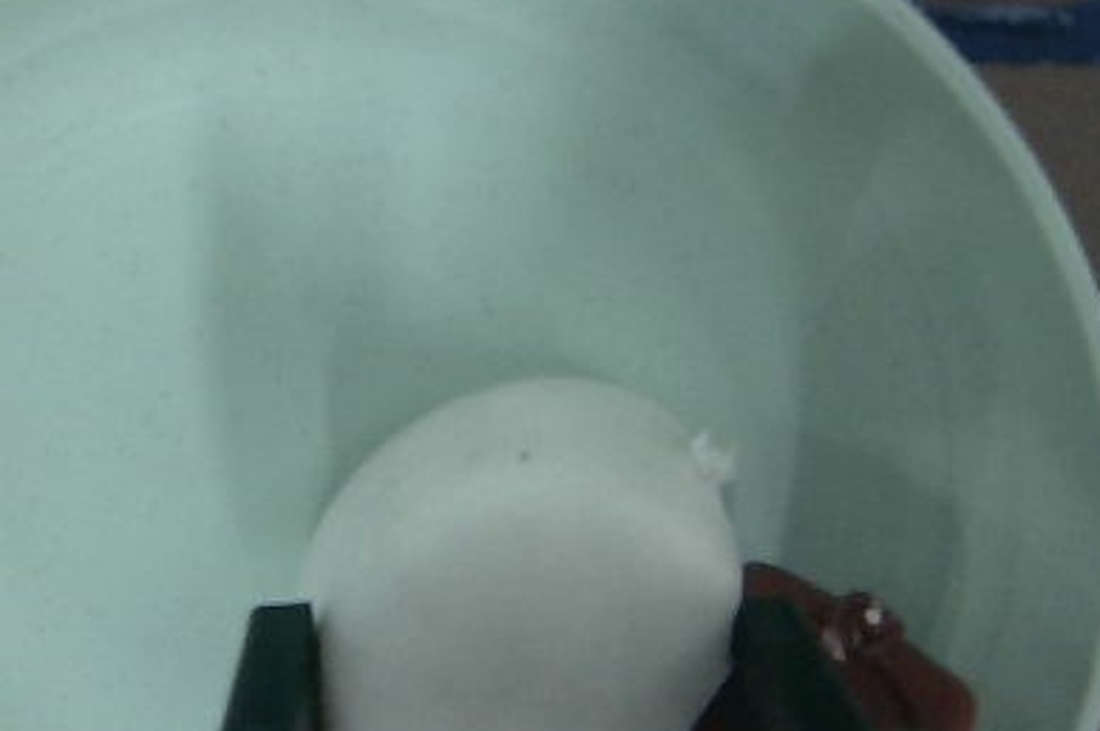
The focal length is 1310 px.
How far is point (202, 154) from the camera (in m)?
0.164
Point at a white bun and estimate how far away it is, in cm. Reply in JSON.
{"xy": [523, 633], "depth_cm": 14.7}
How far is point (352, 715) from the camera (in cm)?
14.9
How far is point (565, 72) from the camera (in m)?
0.158
